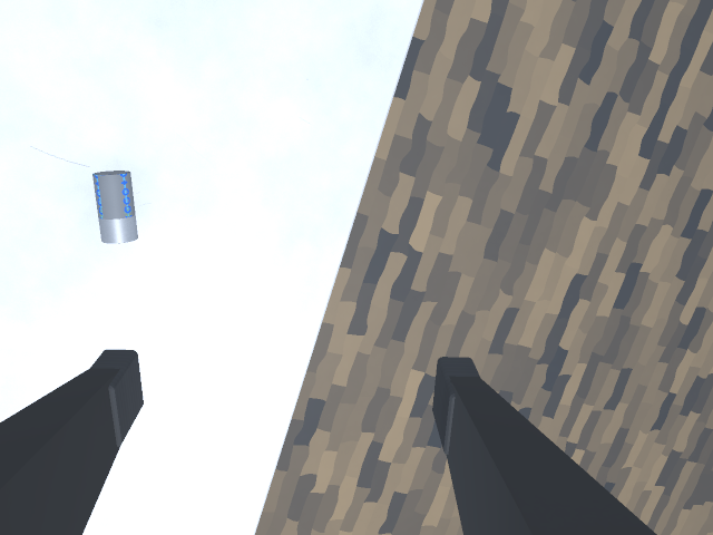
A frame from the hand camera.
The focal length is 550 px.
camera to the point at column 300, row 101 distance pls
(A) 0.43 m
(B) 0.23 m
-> A
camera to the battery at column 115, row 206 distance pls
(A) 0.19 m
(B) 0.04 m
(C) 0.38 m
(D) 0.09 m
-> C
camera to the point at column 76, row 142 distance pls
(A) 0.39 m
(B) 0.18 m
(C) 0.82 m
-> A
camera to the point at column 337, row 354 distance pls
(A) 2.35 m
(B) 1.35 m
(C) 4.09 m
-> B
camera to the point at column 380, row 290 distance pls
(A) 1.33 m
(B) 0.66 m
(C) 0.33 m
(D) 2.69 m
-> A
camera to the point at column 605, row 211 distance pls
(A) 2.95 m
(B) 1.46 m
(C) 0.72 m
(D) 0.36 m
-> B
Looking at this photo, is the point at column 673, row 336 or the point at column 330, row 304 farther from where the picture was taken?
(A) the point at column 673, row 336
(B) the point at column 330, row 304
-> A
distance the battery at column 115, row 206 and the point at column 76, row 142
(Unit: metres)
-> 0.06 m
